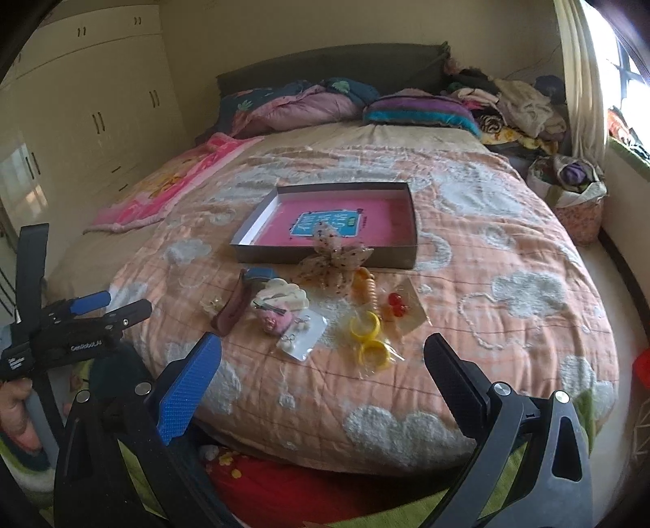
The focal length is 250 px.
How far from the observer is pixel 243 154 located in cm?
109.1

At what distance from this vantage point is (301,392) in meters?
0.252

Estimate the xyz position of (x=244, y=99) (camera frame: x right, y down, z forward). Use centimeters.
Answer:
(-49.3, -103.9, 124.8)

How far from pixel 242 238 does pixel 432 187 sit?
0.440 m

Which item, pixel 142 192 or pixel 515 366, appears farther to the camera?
pixel 142 192

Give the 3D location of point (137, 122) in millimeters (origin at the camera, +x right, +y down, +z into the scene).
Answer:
(-1924, -1491, 1717)

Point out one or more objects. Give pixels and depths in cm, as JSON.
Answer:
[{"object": "small blue clip", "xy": [261, 273], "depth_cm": 34.7}, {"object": "pale flower clip", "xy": [212, 301], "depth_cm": 34.0}, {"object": "pink pompom", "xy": [277, 320], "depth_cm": 29.2}, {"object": "peach cloud-patterned quilt", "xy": [508, 251], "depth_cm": 34.3}, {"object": "pink blanket", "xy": [179, 182], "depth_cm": 84.2}, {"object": "white shell clip", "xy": [284, 296], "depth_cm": 32.9}]

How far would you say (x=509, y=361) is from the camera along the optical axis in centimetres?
22.0

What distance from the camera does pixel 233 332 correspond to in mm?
320

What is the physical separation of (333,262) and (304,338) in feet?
0.365

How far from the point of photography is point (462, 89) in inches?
45.87

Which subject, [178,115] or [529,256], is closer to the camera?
[529,256]

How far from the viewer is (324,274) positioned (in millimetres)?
346

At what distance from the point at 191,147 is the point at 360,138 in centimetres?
259.5

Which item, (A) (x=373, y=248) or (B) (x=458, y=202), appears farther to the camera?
(B) (x=458, y=202)

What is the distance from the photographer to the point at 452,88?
1.266 metres

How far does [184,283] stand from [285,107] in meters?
1.291

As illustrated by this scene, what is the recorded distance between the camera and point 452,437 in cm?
19.1
